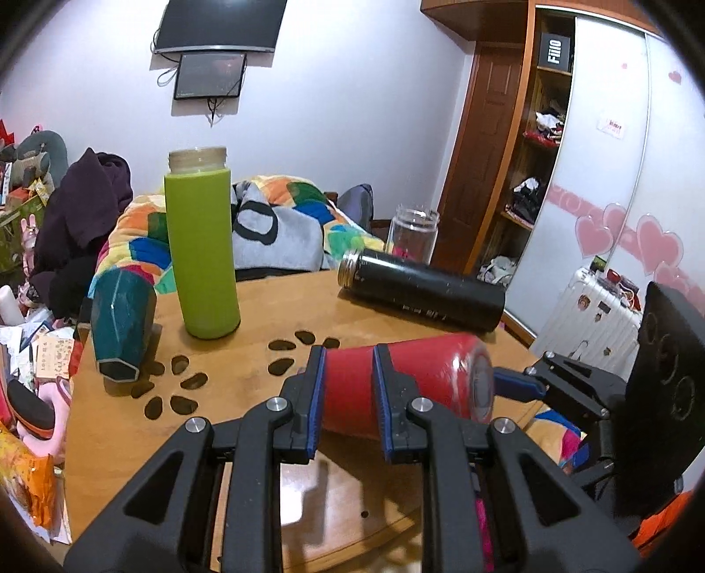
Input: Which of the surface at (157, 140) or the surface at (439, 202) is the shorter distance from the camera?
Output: The surface at (157, 140).
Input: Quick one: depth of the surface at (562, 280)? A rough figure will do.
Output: 1.11 m.
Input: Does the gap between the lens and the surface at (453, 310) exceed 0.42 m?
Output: Nope.
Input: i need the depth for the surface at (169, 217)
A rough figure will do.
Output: 0.19 m.
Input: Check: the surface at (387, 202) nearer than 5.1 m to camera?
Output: Yep.
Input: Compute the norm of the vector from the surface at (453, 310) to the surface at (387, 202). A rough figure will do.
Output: 2.14 m.
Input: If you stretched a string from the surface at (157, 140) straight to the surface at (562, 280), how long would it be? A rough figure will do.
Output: 2.41 m.
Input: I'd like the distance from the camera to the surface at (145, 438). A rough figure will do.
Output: 0.14 m.
